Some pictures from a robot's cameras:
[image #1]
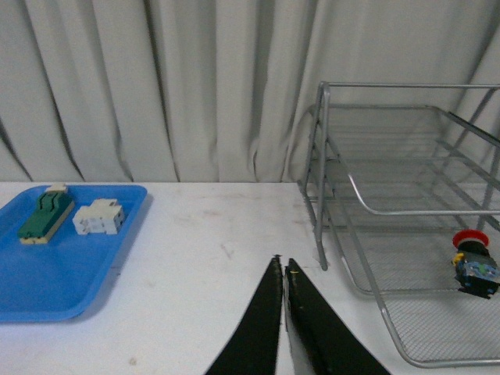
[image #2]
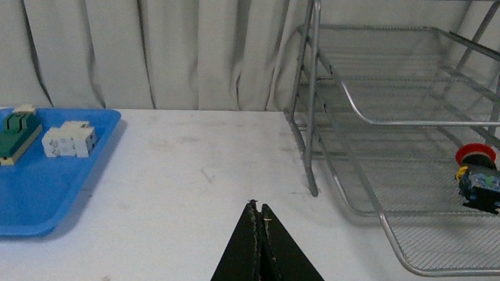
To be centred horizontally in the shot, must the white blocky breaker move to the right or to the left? right
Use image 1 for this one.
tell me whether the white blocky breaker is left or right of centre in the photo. left
